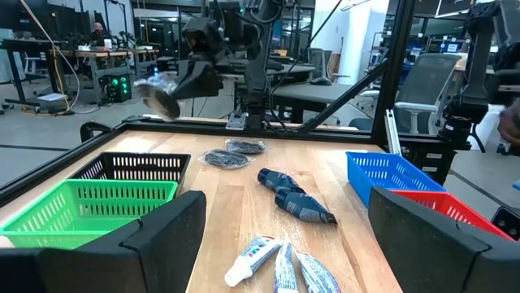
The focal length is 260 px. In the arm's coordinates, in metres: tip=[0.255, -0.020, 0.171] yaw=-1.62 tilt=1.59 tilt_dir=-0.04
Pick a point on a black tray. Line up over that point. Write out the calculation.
Black tray: at (139, 166)
Spot straight below the gripper: below the picture
Error right in the picture ~ -0.220 m
Error up in the picture ~ 0.326 m
Picture right, in the arm's axes = (cos(yaw), sin(yaw)) = (cos(-1.62), sin(-1.62)) = (-0.049, -0.999)
Picture up, in the arm's axes = (-sin(yaw), cos(yaw)) = (0.999, -0.049)
Move = error right * picture right + error up * picture up = -0.220 * (-0.049, -0.999) + 0.326 * (0.999, -0.049) = (0.336, 0.204) m
New position = tip + move = (0.255, -0.020) + (0.336, 0.204) = (0.591, 0.184) m
Length of the move = sqrt(0.336**2 + 0.204**2) = 0.393 m
Lined up to begin with (within 0.02 m)? 0.393 >= 0.02, so no
